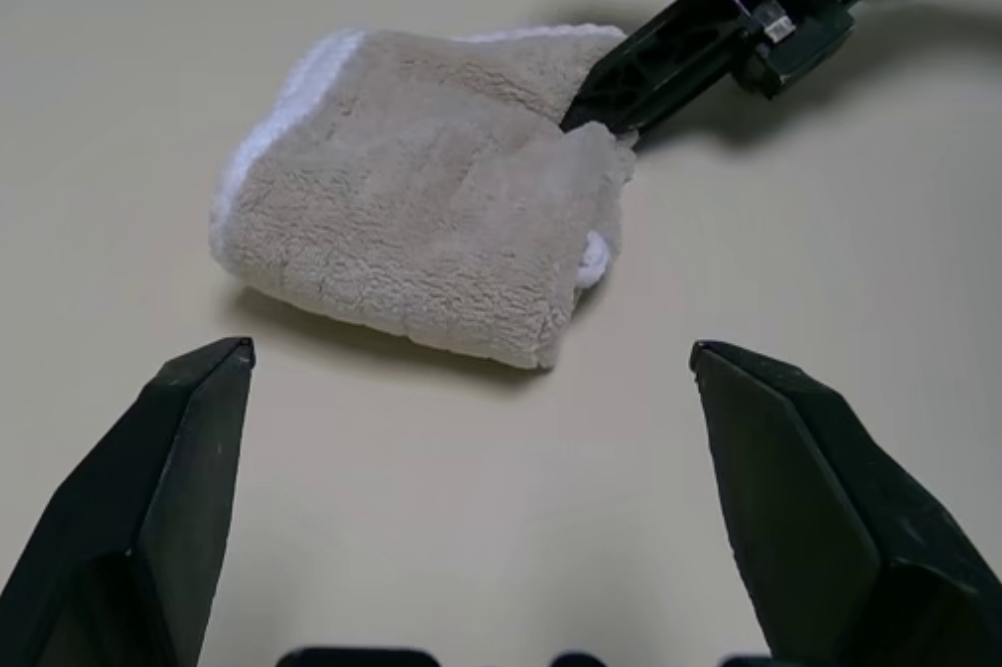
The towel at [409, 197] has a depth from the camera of 0.25 m.
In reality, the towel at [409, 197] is 0.13 m wide.
